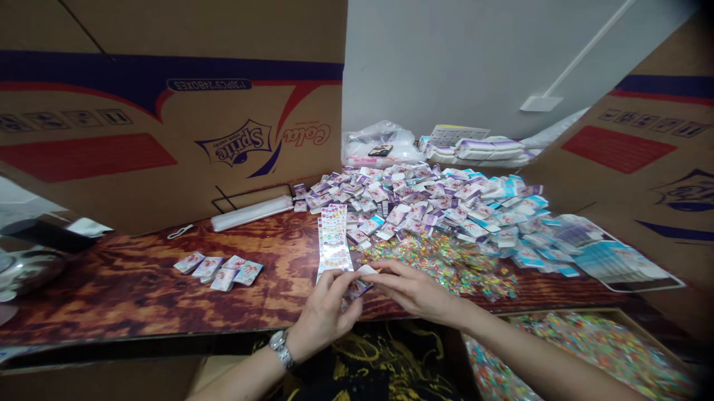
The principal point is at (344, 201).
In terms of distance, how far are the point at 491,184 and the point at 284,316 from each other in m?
0.733

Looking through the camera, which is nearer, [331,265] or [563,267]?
[331,265]

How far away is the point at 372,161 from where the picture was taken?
69.7 cm

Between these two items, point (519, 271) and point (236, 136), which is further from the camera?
point (519, 271)

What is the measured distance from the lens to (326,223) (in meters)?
0.505

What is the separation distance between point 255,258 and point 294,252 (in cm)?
10.6

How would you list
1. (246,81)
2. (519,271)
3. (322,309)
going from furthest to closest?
(519,271)
(246,81)
(322,309)

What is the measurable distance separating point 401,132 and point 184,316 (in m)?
1.140

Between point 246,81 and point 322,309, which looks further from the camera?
point 246,81

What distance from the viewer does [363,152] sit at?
736 mm

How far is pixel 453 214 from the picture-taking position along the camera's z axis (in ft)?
1.697

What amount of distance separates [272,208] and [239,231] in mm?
135

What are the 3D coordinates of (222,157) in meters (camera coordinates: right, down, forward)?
(-0.311, -0.149, 0.444)

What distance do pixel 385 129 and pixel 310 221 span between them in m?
0.697

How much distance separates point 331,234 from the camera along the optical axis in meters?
0.474

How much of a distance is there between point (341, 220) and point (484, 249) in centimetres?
42.4

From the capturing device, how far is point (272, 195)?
631mm

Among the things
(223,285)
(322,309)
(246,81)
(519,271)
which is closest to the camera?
(322,309)

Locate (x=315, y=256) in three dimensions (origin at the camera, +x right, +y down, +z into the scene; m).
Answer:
(-0.083, 0.204, 0.488)

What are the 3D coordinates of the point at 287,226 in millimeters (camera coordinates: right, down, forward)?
(-187, 108, 571)

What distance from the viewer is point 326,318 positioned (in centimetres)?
22.6

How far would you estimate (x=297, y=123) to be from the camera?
0.469 meters

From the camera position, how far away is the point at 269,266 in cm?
45.8
